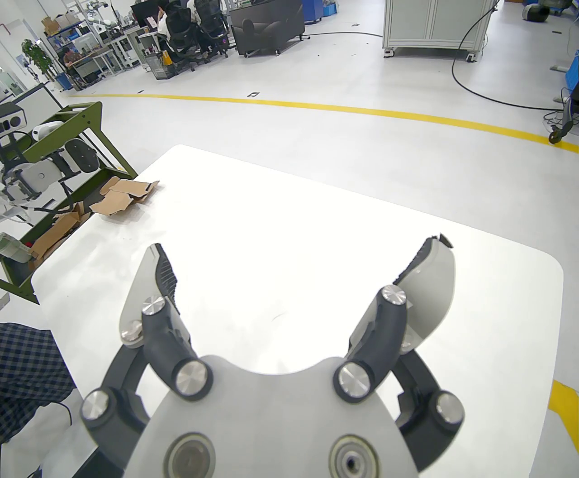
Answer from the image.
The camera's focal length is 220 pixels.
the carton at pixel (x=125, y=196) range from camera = 1.9 feet.
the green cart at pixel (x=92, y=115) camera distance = 2.5 feet.
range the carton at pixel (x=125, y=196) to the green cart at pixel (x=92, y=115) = 1.5 feet.
